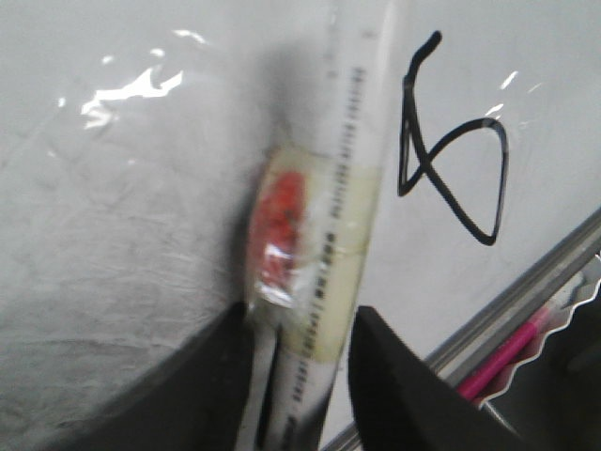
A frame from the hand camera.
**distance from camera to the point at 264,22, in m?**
0.103 m

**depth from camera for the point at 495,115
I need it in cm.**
15.2 cm

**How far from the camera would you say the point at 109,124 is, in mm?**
89 mm

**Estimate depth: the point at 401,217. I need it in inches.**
5.5 in

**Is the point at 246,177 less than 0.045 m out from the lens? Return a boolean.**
False

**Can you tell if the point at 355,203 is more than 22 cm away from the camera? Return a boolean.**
False

